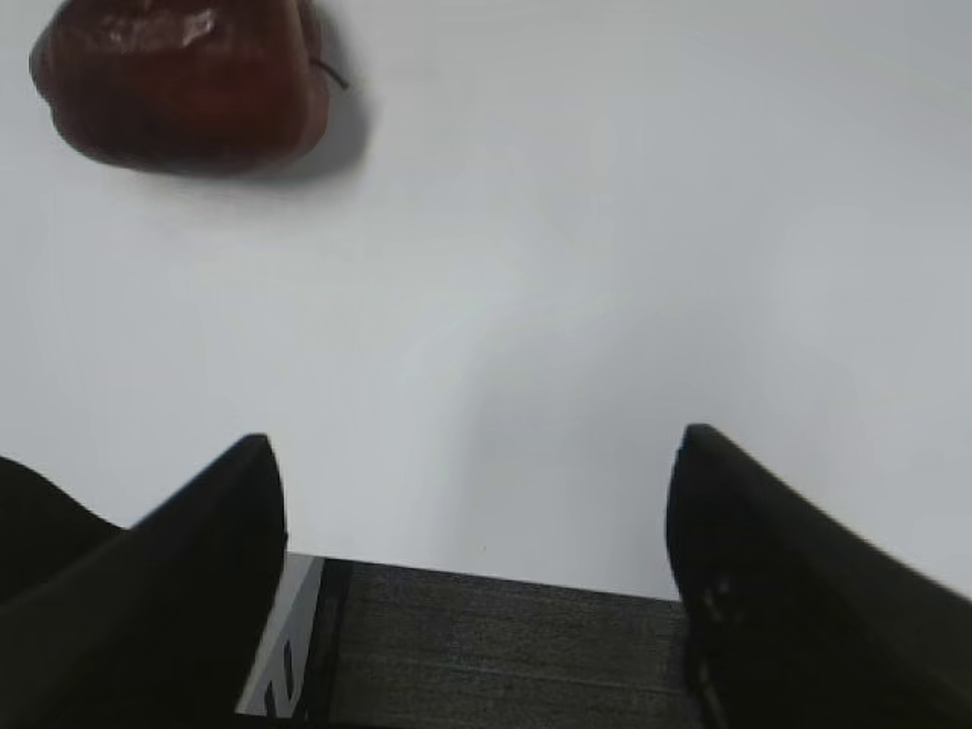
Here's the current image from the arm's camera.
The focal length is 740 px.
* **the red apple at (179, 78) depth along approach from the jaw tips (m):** 0.113
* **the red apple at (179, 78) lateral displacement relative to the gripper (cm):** left: 7.8
